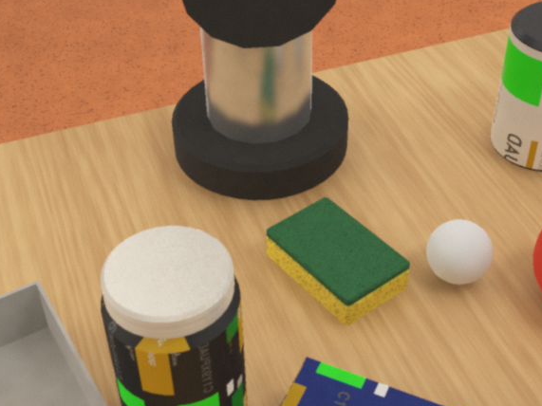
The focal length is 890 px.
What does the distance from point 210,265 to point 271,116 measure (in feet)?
0.845

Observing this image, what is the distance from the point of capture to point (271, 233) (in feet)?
1.983

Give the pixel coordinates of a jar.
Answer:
[176,334]

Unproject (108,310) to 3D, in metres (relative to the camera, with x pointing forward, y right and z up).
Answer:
(0.404, -0.074, -0.049)

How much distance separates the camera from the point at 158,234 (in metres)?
0.426

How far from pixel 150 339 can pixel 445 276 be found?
25.2cm

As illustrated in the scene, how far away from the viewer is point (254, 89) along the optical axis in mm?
631

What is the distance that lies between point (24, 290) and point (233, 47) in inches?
8.51

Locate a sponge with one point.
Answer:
(337,260)

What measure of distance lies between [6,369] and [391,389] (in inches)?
9.41

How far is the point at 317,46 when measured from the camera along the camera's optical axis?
79.92 inches

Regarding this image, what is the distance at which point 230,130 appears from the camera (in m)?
0.663

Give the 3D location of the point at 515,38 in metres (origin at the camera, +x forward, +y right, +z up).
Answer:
(0.635, 0.173, 0.116)

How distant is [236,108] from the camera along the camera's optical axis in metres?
0.647

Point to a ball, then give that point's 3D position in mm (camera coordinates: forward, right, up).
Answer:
(459, 251), at (574, 121, -31)

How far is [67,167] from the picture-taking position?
0.702m

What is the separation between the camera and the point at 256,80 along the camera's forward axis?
0.626m
